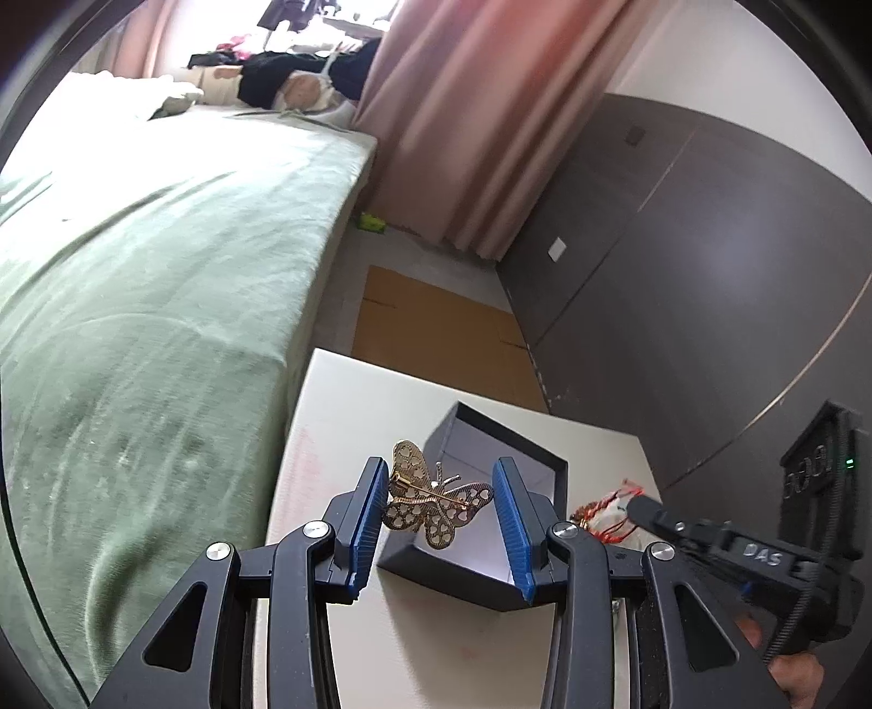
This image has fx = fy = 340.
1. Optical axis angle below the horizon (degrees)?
38
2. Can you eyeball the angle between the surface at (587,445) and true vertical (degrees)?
90
